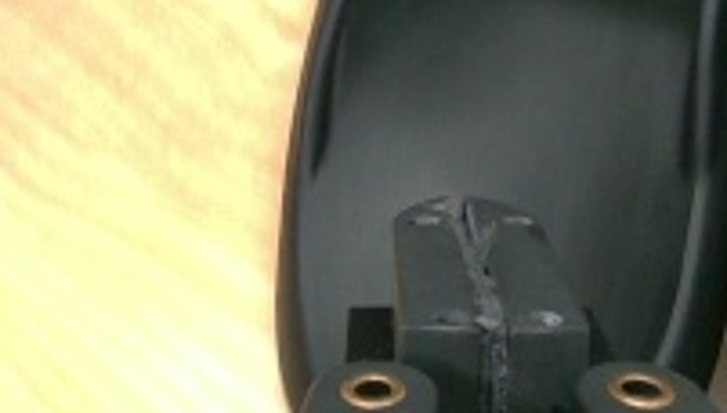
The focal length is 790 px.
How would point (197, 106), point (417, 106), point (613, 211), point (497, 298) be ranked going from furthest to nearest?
point (197, 106) → point (417, 106) → point (613, 211) → point (497, 298)

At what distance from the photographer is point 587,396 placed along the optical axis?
0.070m

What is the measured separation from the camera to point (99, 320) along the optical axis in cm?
19.7

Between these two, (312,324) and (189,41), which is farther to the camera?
(189,41)

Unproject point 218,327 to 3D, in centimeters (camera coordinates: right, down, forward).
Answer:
(-3.4, 2.9, 18.9)

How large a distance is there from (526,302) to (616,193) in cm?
10.5

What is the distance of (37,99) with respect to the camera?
24.8 centimetres

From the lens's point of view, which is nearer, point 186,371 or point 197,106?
point 186,371

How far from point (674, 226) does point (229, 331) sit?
105 mm

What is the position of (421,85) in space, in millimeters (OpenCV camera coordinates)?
(15, -30, 198)

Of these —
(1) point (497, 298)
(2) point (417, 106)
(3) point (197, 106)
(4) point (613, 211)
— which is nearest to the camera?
(1) point (497, 298)

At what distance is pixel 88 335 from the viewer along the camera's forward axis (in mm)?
196

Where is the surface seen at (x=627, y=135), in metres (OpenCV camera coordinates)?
(0.062, -0.016, 0.181)

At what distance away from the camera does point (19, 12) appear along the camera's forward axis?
27.6 centimetres

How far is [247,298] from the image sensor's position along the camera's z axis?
0.628 feet

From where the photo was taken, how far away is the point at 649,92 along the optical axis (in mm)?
184

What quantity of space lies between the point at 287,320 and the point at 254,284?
18mm

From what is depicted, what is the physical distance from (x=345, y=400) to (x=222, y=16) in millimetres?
202

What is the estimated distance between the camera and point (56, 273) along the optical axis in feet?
0.684

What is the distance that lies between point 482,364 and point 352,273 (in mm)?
104

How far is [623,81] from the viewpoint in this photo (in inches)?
7.34

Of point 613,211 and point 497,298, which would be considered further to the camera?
point 613,211
